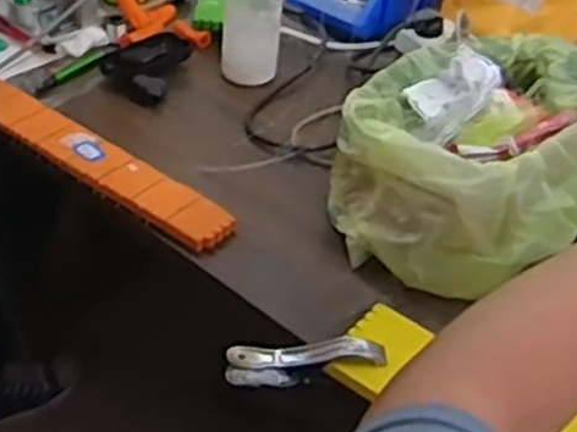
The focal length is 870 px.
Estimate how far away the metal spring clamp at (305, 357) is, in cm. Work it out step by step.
Endpoints: (224, 371), (386, 356)
Physical size ~ 12.3 cm
Size in pixels = sqrt((386 - 224)**2 + (371 - 356)**2) = 163 px
Depth = focal length * physical size / size in pixels = 870 * 12.3 / 163 = 65.7 cm
